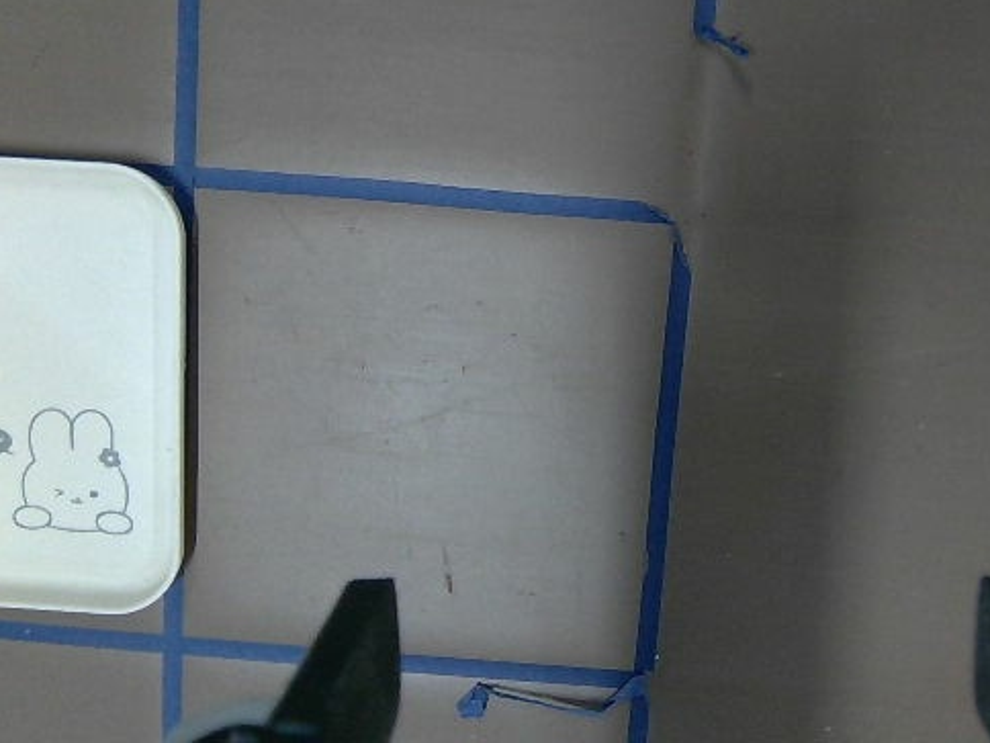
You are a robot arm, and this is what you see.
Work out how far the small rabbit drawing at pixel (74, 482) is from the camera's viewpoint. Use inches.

Judging by eye, the small rabbit drawing at pixel (74, 482) is 18.5 inches from the camera.

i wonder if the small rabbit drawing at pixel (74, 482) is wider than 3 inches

Nope

